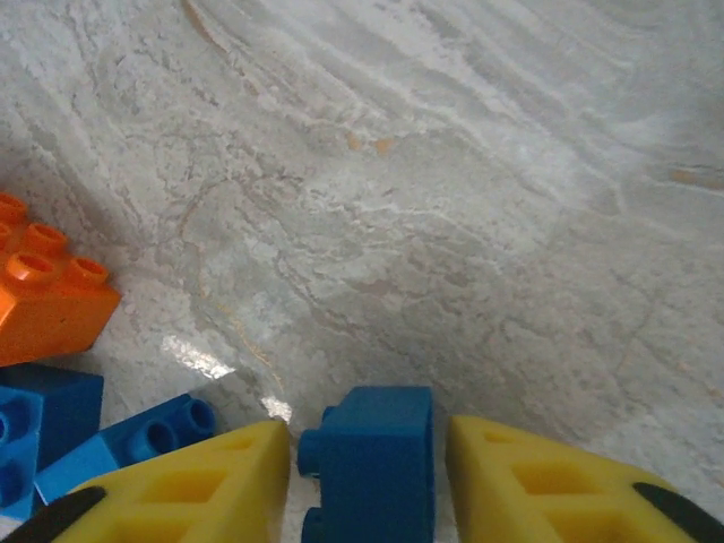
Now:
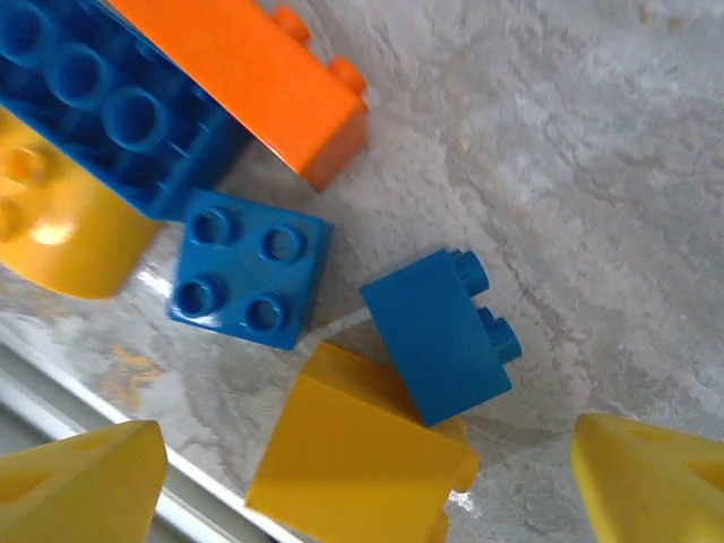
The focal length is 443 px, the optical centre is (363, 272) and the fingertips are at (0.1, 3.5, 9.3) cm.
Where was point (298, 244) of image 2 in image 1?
[8, 426]
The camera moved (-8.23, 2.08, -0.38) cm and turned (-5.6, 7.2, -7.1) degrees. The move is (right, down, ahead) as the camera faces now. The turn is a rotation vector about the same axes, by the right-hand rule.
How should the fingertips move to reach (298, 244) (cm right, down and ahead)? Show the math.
In image 1: (8, 426)
Lens distortion: small
Corrected for the turn = (8, 426) rotated by (5.6, -7.2, 7.1) degrees = (-99, 342)
Disparity in x = -99 - 298 = -397 px
Pixels from centre = -99 - 363 = -462 px
Depth = (focal length × move right - pixels from centre × move ahead) / disparity = (443 × (-8.23) - (-462) × (-0.38)) / (-397) = (-3645.89 - 175.56) / (-397) = -3821.45 / (-397) = 9.6 cm
Right of the camera = (x - centre x) × depth / focal length = (298 - 363) × 9.6 / 443 = -1.4 cm
Down from the camera = (y - centre y) × depth / focal length = (244 - 272) × 9.6 / 443 = -0.6 cm
Offset = (right, down, depth) - fingertips = (-1.4, -0.6, 9.6) - (0.1, 3.5, 9.3) = (-1.5, -4.1, 0.3) cm
Between the fingers? no
